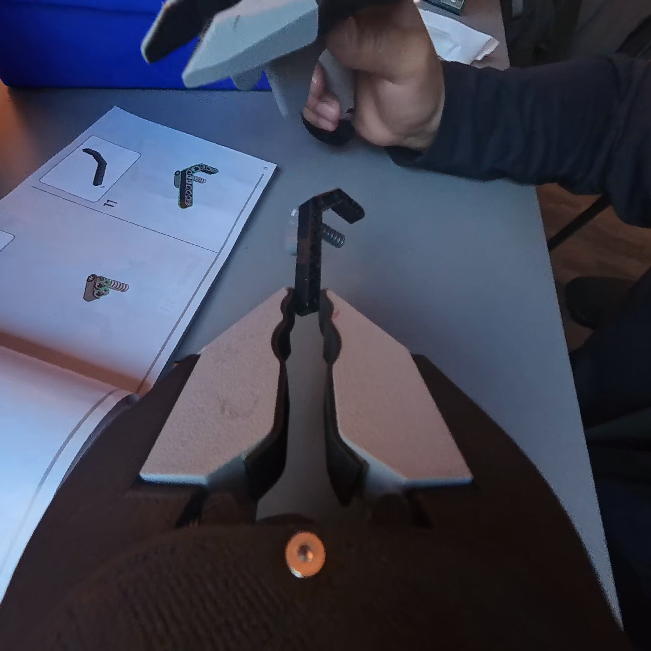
How far off is point [464, 313] from whoever took this picture? Tell me briefly.
23.1 cm from the camera.
What's the z-distance of point [269, 45] from the camera? Tell me briefly.
Roughly 14.2 cm.
Estimate depth: the open instruction booklet @ [92, 253]. Tell me briefly.
Maybe 17.7 cm.
From where this photo was taken, how far away is point [257, 117]? Tell me briefly.
Looks like 27.8 cm.
At what distance from the camera does point [160, 452] appear? Tell me briefly.
Estimated at 6.7 cm.
How far is the black lego assembly @ [317, 244] from me, looking through this camera? Tell me briefly.
The depth is 14.2 cm.
distance the grey table @ [448, 270] and the open instruction booklet @ [92, 253]
Tell me briefly.
The distance is about 23.0 cm.
How far away does point [203, 457] sit from the point where this was shot? Tell me briefly.
Around 6.7 cm.
